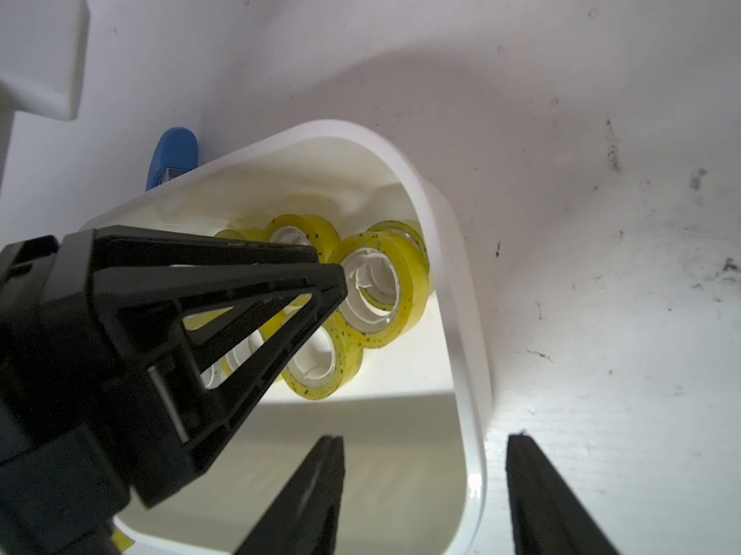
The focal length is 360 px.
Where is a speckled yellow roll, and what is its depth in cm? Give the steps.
Pixel: (375, 328)
Endpoints: (377, 232), (382, 347)
Apparent span = √((382 − 377)² + (347 − 232)²) = 115 px
Real span ≈ 5.0 cm
Distance from the camera = focal length × real span / apparent span = 360 × 5.0 / 115 = 15.7 cm
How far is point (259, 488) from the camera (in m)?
0.20
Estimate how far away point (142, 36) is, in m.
0.28
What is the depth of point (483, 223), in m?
0.18
